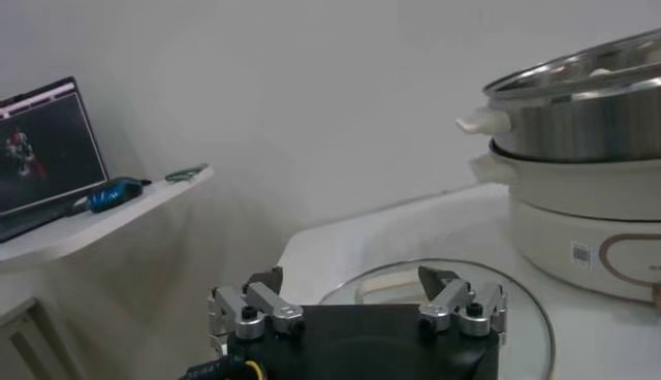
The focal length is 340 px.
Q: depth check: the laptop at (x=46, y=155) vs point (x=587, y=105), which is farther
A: The laptop at (x=46, y=155)
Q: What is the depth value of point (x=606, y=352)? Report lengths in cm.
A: 28.7 cm
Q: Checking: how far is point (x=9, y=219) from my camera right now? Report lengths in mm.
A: 707 mm
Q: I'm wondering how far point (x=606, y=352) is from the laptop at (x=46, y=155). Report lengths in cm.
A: 98.7 cm
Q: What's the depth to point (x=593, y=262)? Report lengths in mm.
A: 328 mm
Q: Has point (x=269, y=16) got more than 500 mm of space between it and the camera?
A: Yes
